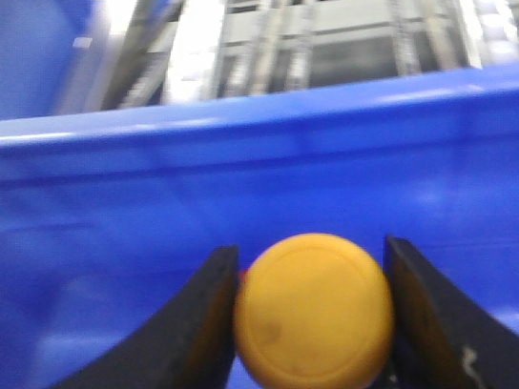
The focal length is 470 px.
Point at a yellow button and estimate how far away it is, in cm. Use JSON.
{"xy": [315, 302], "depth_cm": 9.5}
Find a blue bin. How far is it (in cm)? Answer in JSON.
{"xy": [482, 165], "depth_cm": 21.2}
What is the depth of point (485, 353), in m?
0.069
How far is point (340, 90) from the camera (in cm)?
19.0
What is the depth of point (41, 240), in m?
0.277
